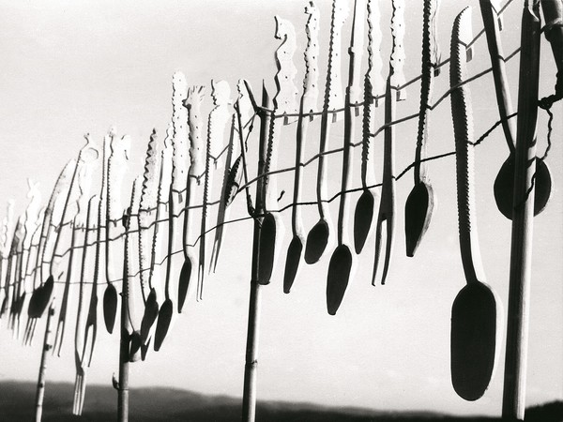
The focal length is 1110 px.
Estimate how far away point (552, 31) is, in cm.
94.1
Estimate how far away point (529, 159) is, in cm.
92.3
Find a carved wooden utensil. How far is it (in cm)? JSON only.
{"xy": [475, 292], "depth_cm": 95.4}
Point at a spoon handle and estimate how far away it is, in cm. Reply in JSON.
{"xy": [464, 146], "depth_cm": 101.6}
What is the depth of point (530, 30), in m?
0.954
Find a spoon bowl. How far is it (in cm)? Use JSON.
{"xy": [473, 339], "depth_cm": 95.2}
